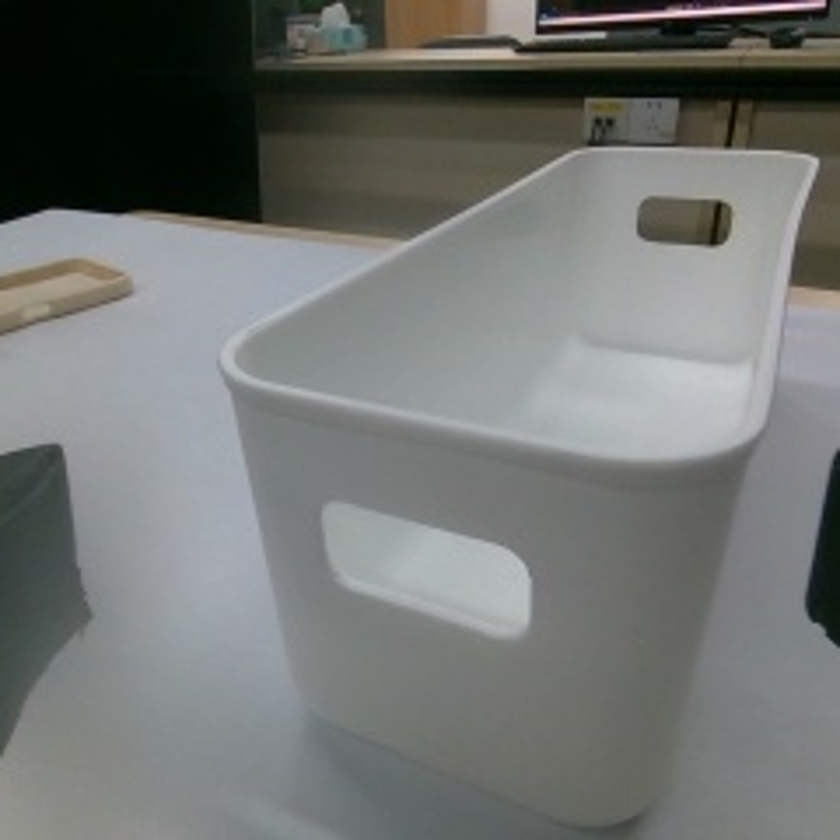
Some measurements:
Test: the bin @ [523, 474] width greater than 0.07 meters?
Yes.
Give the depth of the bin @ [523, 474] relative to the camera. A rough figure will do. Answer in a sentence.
The z-distance from the camera to the bin @ [523, 474] is 12 centimeters.
